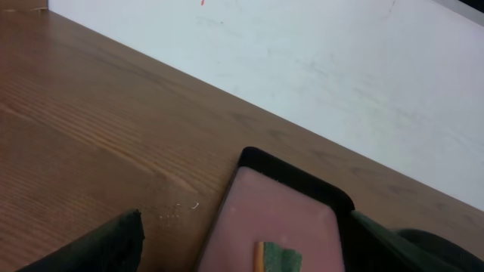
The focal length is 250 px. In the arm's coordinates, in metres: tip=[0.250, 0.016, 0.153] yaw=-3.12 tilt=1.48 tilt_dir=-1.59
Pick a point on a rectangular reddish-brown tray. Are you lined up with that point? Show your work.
Rectangular reddish-brown tray: pixel (287, 204)
Where the gripper would land if it went straight down: below the picture
Offset right in the picture: about 0.136 m
Offset up in the picture: about 0.193 m
Picture right, in the arm's axes = (cos(yaw), sin(yaw)) = (cos(-3.12), sin(-3.12)) = (-1.000, -0.022)
Picture up, in the arm's axes = (-sin(yaw), cos(yaw)) = (0.022, -1.000)
Move = offset right * picture right + offset up * picture up = 0.136 * (-1.000, -0.022) + 0.193 * (0.022, -1.000) = (-0.132, -0.196) m
Target = tip + move = (0.250, 0.016) + (-0.132, -0.196) = (0.118, -0.180) m
Distance to move = sqrt((-0.132)^2 + (-0.196)^2) = 0.236 m
Lined up (within 0.02 m)? 0.236 >= 0.02, so no
